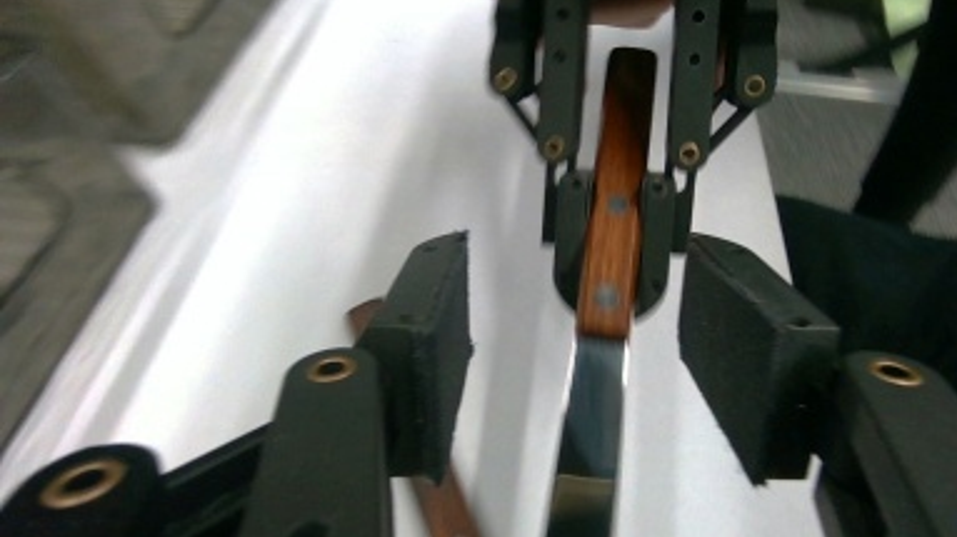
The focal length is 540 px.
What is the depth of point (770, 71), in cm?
13.8
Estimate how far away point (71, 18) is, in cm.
18.7
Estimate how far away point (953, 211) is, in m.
0.948
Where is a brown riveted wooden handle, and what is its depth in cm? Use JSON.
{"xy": [608, 268], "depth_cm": 13.9}
